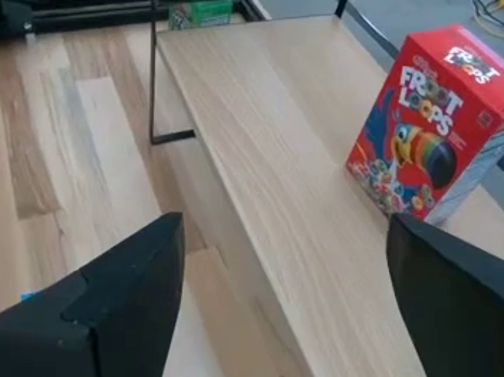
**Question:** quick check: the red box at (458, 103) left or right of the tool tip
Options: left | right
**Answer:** right

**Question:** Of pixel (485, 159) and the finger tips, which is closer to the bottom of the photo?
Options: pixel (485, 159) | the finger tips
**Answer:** the finger tips

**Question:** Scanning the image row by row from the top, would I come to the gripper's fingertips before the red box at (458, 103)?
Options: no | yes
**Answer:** no

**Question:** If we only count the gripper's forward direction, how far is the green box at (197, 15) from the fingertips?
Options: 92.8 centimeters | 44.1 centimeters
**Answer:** 44.1 centimeters

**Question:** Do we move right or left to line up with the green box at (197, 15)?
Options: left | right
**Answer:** left

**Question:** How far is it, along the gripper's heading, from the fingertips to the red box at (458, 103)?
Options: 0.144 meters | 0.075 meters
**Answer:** 0.144 meters

